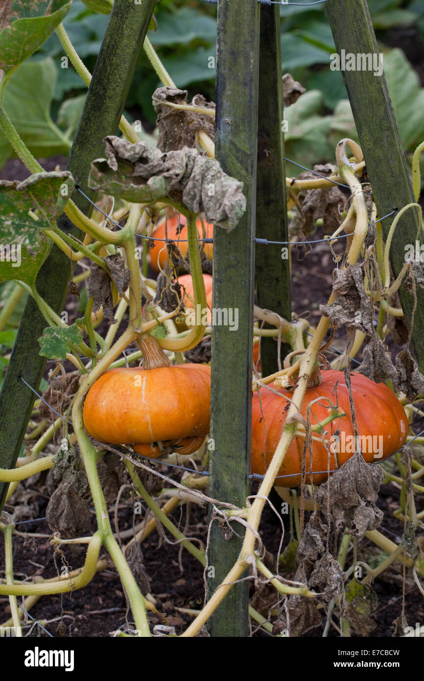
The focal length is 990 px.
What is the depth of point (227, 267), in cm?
142.9
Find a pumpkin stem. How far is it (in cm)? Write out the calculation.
Position in the image: (151, 348)
Endpoints: (141, 310), (156, 368)
Span in pixels = sqrt((156 - 141)^2 + (368 - 310)^2) = 60 px
Actual span ≈ 9.6 cm
Distance = focal length * actual span / span in pixels = 990 * 9.6 / 60 = 158.4 cm
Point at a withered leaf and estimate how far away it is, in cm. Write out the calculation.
Position in the image: (169, 179)
Endpoints: (94, 161), (245, 201)
Span in pixels = sqrt((245 - 94)^2 + (201 - 161)^2) = 156 px
Actual span ≈ 20.9 cm
Distance = focal length * actual span / span in pixels = 990 * 20.9 / 156 = 132.6 cm
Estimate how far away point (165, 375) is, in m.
1.543
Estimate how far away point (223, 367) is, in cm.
144.8
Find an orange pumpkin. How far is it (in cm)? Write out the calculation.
Position in the image: (369, 422)
Endpoints: (252, 443), (404, 411)
Span in pixels = sqrt((404 - 252)^2 + (443 - 411)^2) = 155 px
Actual span ≈ 24.7 cm
Distance = focal length * actual span / span in pixels = 990 * 24.7 / 155 = 157.8 cm
